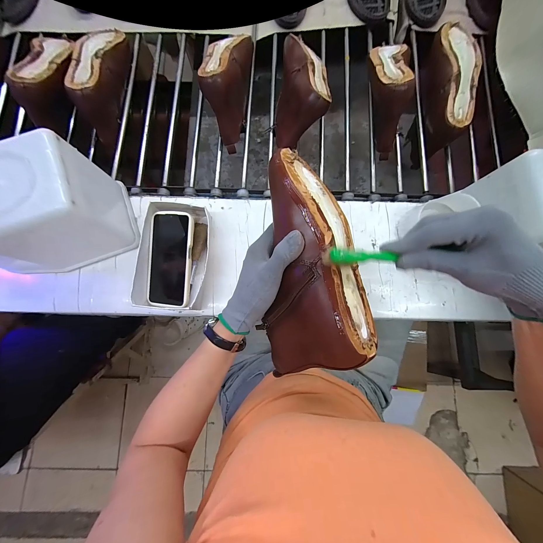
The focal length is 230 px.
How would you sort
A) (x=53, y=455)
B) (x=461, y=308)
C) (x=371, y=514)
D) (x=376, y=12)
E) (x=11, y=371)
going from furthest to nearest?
(x=53, y=455) → (x=376, y=12) → (x=11, y=371) → (x=461, y=308) → (x=371, y=514)

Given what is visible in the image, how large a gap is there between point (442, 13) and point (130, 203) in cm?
88.2

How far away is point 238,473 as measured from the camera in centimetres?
18.8

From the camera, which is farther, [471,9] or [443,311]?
[471,9]

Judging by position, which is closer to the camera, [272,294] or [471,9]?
[272,294]

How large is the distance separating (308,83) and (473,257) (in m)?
0.429

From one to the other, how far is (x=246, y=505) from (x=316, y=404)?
0.168 meters

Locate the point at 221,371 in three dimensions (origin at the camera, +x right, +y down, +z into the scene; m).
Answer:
(-0.062, 0.124, 0.285)

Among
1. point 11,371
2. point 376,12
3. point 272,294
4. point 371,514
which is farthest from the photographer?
point 376,12

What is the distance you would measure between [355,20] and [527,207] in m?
0.616

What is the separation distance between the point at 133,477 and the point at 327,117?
2.939 ft

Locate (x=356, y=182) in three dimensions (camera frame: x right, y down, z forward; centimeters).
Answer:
(25.6, -26.7, 69.1)

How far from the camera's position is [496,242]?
0.192 metres

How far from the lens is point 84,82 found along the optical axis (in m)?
0.450

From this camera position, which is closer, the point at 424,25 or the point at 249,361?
the point at 249,361

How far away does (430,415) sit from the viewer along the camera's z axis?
3.778 feet

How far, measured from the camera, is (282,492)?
0.547 feet

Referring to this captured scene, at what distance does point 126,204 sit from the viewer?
0.451m

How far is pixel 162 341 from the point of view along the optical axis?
1167mm

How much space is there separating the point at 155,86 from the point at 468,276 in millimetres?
732

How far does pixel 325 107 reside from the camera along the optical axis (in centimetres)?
44.4

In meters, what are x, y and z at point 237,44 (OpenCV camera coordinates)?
(-0.071, -0.476, 0.483)

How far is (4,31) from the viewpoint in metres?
0.594
